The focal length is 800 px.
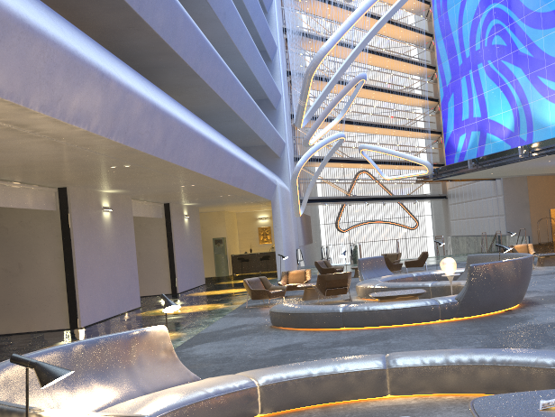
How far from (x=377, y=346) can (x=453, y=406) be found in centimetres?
445

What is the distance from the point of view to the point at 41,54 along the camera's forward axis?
29.9 feet

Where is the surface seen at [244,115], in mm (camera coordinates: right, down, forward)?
(-1137, -3239, 28371)

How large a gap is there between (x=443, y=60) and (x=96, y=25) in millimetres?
29258

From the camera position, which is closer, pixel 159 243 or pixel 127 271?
pixel 127 271

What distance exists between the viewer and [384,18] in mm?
31115

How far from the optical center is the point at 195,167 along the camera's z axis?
1865 cm

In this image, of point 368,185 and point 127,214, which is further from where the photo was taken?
point 368,185

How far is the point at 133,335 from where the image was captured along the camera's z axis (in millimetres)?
7816

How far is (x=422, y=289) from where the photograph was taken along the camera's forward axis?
17.0 m

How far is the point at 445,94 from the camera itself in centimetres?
4389

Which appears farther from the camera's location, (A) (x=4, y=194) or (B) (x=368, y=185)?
(B) (x=368, y=185)

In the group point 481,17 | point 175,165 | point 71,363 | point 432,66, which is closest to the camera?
point 71,363

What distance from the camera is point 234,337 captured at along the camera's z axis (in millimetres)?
14851

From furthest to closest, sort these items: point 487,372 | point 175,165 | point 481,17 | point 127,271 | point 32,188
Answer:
point 481,17
point 127,271
point 32,188
point 175,165
point 487,372

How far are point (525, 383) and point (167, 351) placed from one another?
352 cm

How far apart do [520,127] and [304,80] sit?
1302 cm

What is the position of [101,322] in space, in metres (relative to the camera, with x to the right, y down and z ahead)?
(-4.50, 2.93, 20.83)

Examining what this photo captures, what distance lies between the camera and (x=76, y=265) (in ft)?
64.8

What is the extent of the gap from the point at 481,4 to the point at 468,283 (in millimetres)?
28197

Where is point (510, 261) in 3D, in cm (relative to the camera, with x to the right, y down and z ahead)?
(432, 98, 1451)

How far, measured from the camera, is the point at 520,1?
1393 inches

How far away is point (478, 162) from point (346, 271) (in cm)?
816
